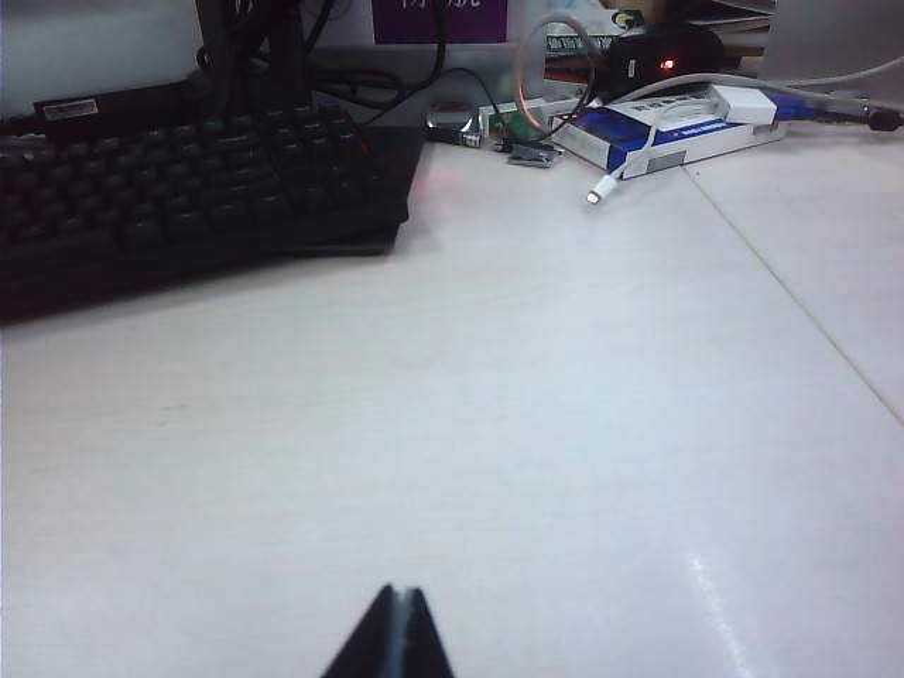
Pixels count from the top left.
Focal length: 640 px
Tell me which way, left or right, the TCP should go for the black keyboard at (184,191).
left
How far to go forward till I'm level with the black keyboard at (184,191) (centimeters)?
roughly 31.4 cm
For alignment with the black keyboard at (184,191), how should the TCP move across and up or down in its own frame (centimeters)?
16.1 cm to the left and 2.9 cm down
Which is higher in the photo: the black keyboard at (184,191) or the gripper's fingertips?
the black keyboard at (184,191)
